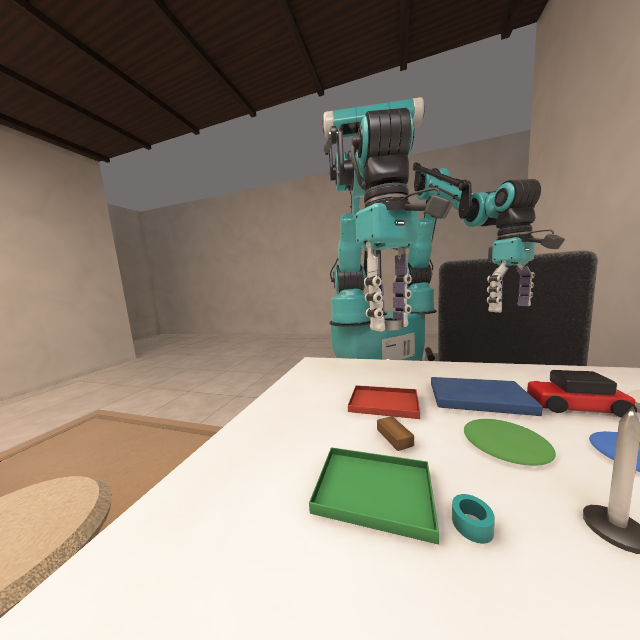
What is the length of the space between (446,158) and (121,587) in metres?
5.097

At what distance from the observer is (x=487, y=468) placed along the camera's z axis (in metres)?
0.351

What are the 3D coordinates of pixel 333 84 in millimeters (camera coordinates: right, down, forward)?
(136, -2370, 2475)

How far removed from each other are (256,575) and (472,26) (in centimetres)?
340.1

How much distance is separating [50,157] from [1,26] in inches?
68.75

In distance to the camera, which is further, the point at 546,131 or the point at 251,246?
the point at 251,246

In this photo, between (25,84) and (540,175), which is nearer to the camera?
(540,175)

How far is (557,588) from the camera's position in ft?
0.707

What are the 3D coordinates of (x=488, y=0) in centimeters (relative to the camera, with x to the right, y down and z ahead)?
(123.4, -234.1, 180.1)

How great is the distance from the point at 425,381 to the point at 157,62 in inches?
127.95

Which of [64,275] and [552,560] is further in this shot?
[64,275]

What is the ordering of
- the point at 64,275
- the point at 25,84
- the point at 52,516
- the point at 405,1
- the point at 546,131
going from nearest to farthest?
the point at 52,516 < the point at 405,1 < the point at 546,131 < the point at 25,84 < the point at 64,275

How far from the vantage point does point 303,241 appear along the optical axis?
15.773ft

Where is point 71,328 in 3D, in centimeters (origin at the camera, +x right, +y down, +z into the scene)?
(-330.0, 11.3, 326.5)

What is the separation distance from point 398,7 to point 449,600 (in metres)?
3.034

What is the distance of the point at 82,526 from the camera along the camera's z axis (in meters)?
0.637

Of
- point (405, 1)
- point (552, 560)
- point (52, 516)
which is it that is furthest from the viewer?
point (405, 1)

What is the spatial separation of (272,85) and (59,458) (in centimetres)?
356.1

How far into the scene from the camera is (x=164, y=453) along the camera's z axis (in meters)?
1.597

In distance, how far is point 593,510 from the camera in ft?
0.890

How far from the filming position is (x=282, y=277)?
16.628ft

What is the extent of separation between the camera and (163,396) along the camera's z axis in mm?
2518

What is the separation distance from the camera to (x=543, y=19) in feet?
6.215
